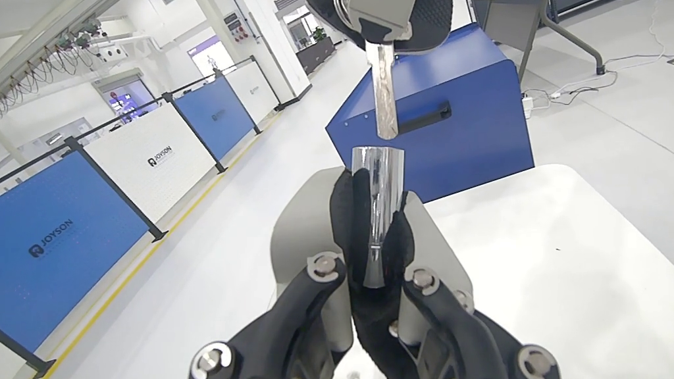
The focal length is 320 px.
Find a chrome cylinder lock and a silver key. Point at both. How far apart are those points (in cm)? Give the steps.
Chrome cylinder lock: at (375, 175), depth ≈ 11.3 cm
Silver key: at (386, 99), depth ≈ 12.3 cm
Offset across the image ≈ 3.1 cm
Depth offset = 12.3 − 11.3 = 1.0 cm
Total distance = √(offset across the image² + depth offset²) = √(3.1² + 1.0²) = 3.3 cm
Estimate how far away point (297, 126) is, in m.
4.486
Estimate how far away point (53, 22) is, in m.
4.614
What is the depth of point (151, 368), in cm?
155.3
